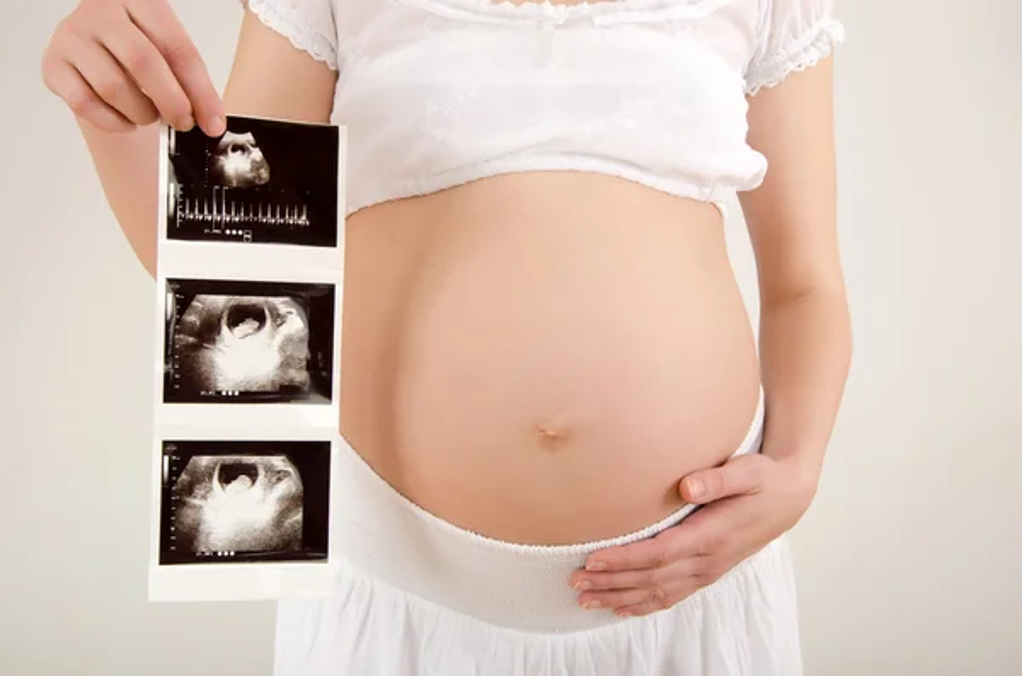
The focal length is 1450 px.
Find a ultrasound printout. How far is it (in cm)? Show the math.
Position in the image: (247, 361)
Opposite edges: (237, 600), (258, 120)
Apparent size = sqrt((258 - 237)**2 + (600 - 120)**2) = 480 px
True size ~ 28.5 cm
Depth = focal length * true size / apparent size = 1450 * 28.5 / 480 = 86.1 cm
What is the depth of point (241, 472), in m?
0.865
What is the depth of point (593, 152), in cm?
103.1
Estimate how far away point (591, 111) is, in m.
1.024
